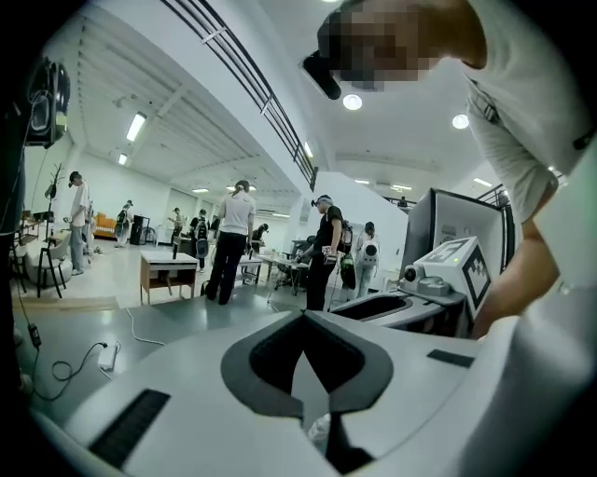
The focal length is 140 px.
Prompt: How far away from the viewer does the spot at (189, 175) sit?
Response: Approx. 12.0 feet.

Prompt: Estimate the distance between the camera and the spot at (377, 163).
Response: Approx. 19.2 feet.

Prompt: What margin of depth does the spot at (298, 179) have over the spot at (217, 268)?
Response: Approx. 5.9 feet.

Prompt: hey which is further back, the spot at (350, 172) or the spot at (261, 305)
Response: The spot at (350, 172).

Prompt: How much distance lies between the spot at (261, 305) and the spot at (217, 268), point to point?
Response: Approx. 2.6 feet.

